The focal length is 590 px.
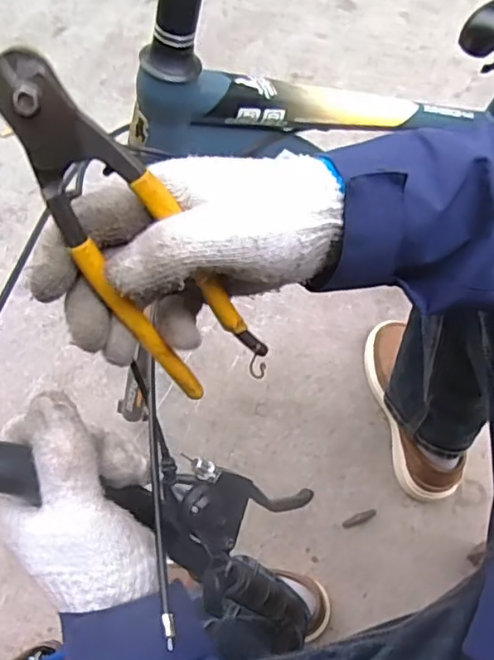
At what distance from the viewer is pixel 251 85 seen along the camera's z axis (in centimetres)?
55.4

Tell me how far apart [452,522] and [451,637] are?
1.520 feet

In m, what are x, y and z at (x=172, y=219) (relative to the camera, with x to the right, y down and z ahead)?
(-0.036, -0.050, 0.282)

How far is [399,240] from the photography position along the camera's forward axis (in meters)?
0.331

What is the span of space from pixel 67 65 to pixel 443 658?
1289mm

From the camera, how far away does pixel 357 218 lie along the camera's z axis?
0.314m

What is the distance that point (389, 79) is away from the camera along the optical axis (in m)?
1.253

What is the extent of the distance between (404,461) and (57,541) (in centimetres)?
63.0

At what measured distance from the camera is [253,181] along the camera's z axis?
30.6 centimetres

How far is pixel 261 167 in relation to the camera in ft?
1.035

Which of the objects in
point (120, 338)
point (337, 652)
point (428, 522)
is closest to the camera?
point (120, 338)

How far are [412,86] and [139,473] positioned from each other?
44.77 inches

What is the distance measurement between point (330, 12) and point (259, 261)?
4.042 feet

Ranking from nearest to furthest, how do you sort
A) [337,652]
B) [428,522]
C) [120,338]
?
[120,338] → [337,652] → [428,522]

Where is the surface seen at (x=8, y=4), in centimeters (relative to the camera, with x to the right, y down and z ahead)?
(-53.2, -71.1, 134.6)

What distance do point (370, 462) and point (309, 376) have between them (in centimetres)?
16.3

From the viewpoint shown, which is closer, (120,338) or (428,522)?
(120,338)

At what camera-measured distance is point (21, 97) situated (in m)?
0.248

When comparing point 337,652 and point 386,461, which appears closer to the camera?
point 337,652

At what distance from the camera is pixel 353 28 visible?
1.308m

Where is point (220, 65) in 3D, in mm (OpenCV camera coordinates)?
(-60, -556, 1309)

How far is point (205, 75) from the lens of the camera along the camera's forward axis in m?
0.520
